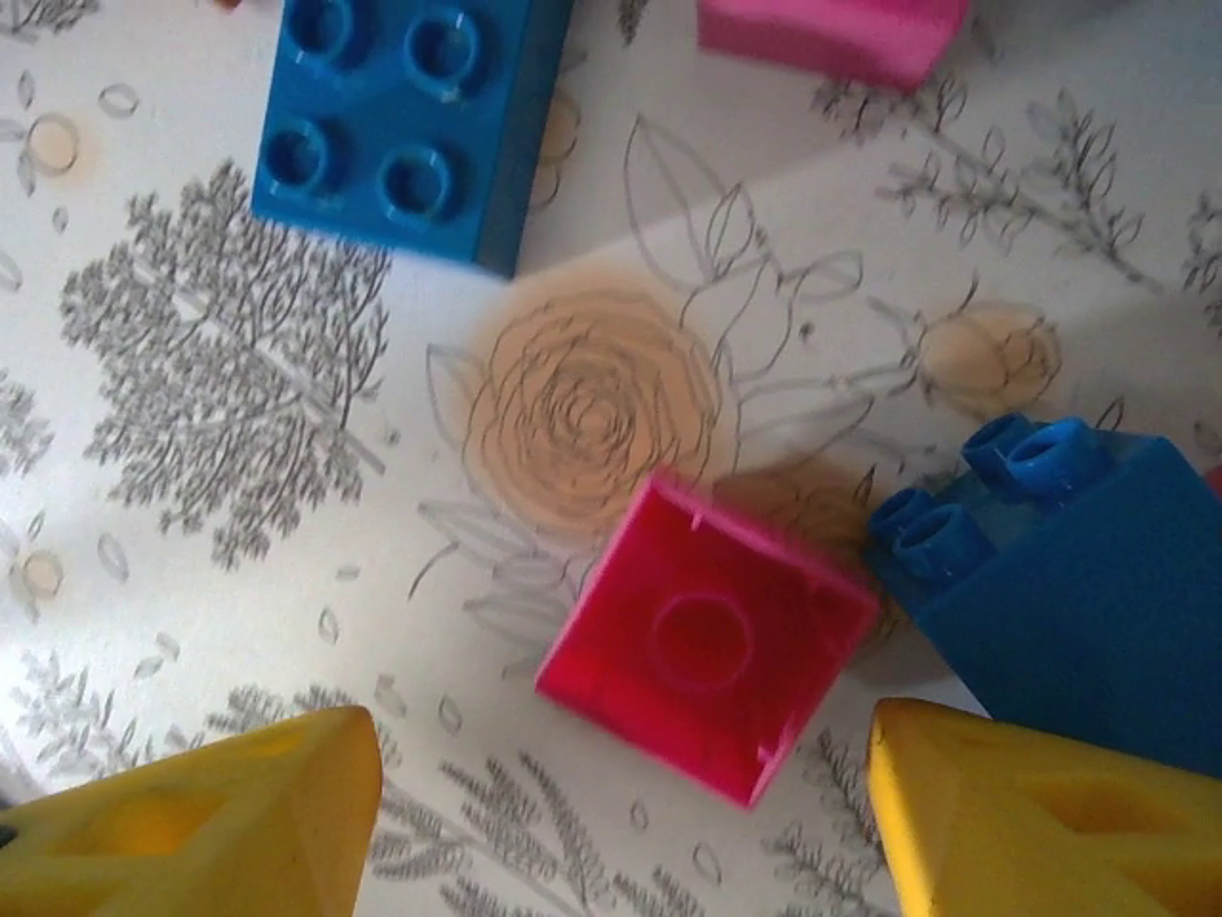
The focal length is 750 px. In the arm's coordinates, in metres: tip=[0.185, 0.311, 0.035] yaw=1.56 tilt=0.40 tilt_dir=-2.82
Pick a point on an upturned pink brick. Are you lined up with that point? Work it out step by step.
Upturned pink brick: at (707, 660)
Spot straight below the gripper: (628, 733)
Gap right in the picture ≈ 0.010 m
Gap up in the picture ≈ 0.010 m
Picture right, in the arm's axes = (cos(yaw), sin(yaw)) = (cos(1.56), sin(1.56)) = (0.011, 1.000)
Picture up, in the arm's axes = (-sin(yaw), cos(yaw)) = (-1.000, 0.011)
Move = gap right * picture right + gap up * picture up = 0.010 * (0.011, 1.000) + 0.010 * (-1.000, 0.011) = (-0.010, 0.010) m
New position = tip + move = (0.185, 0.311) + (-0.010, 0.010) = (0.175, 0.321) m
Distance to move = sqrt((-0.010)^2 + 0.010^2) = 0.014 m
Lined up (within 0.02 m)? 0.014 < 0.02, so yes
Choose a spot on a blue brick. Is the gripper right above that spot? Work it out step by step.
Blue brick: at (1079, 574)
Spot straight below the gripper: (628, 733)
Gap right in the picture ≈ 0.050 m
Gap up in the picture ≈ 0.024 m
Picture right, in the arm's axes = (cos(yaw), sin(yaw)) = (cos(1.56), sin(1.56)) = (0.011, 1.000)
Picture up, in the arm's axes = (-sin(yaw), cos(yaw)) = (-1.000, 0.011)
Move = gap right * picture right + gap up * picture up = 0.050 * (0.011, 1.000) + 0.024 * (-1.000, 0.011) = (-0.023, 0.050) m
New position = tip + move = (0.185, 0.311) + (-0.023, 0.050) = (0.162, 0.361) m
Distance to move = sqrt((-0.023)^2 + 0.050^2) = 0.055 m
Lined up (within 0.02 m)? 0.055 >= 0.02, so no
